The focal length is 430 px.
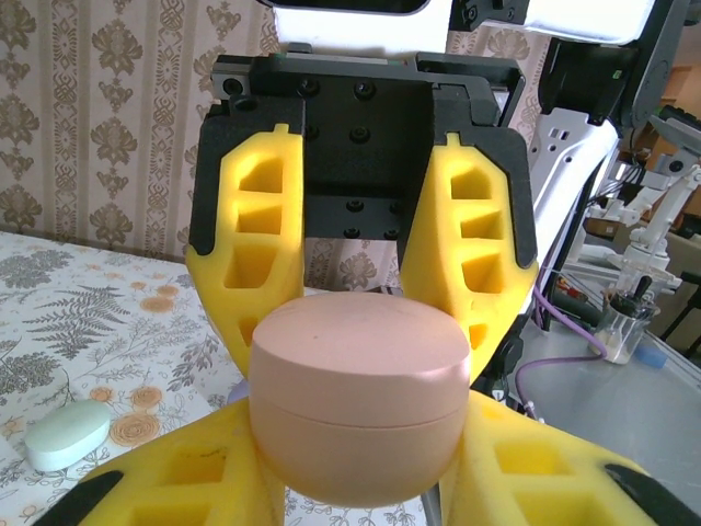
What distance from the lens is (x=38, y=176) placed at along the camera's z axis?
0.665 meters

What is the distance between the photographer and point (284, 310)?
0.277 feet

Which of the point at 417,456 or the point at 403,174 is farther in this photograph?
the point at 403,174

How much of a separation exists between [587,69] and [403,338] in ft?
1.330

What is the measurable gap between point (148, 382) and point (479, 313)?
41.6 cm

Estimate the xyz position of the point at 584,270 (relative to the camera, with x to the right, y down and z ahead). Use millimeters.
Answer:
(617, 17, 1137)

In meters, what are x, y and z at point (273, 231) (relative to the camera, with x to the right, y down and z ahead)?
(-0.020, -0.008, 0.107)

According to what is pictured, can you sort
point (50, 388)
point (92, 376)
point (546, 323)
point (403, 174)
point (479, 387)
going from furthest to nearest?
point (546, 323) > point (479, 387) > point (92, 376) > point (50, 388) > point (403, 174)

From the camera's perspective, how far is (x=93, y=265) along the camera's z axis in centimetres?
60.8

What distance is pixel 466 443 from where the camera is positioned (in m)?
0.068

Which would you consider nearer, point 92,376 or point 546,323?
point 92,376

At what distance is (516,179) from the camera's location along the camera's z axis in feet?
0.367

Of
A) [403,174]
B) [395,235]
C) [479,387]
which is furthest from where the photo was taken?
[479,387]

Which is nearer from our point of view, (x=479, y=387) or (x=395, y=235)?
(x=395, y=235)

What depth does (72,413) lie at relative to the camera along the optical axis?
33.7 cm

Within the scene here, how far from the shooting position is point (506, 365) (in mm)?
437

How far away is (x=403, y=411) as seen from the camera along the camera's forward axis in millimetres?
62

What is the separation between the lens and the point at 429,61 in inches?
5.20

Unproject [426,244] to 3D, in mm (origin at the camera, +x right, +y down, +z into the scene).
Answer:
(19, -5, 112)

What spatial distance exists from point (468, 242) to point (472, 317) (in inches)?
0.74

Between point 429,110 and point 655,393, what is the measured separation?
733 millimetres

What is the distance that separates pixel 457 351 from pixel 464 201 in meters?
0.050

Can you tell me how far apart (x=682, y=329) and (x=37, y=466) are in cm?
248.8
